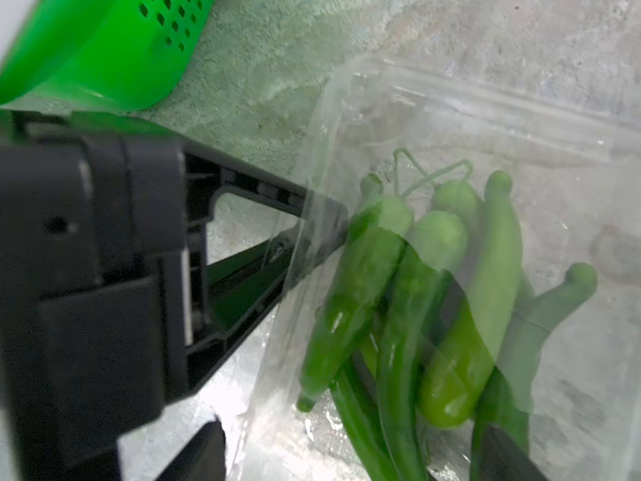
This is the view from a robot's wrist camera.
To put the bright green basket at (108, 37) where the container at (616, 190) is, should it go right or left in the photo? Right
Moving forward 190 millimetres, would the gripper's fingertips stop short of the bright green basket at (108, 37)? Nope
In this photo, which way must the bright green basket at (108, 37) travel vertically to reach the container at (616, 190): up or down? Down
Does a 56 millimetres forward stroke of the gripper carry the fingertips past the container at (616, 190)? Nope
